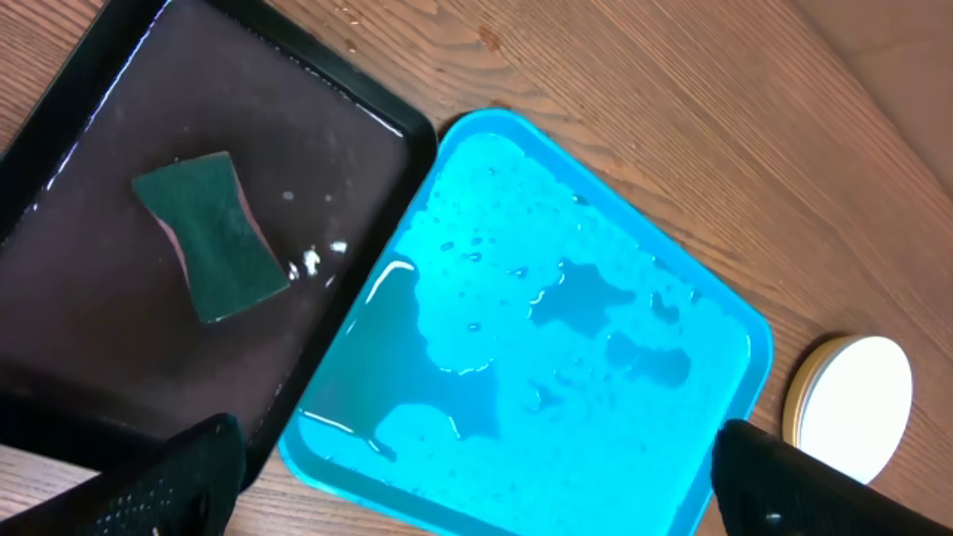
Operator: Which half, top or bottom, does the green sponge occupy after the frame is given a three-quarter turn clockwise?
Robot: Bottom.
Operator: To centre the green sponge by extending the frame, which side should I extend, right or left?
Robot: Left.
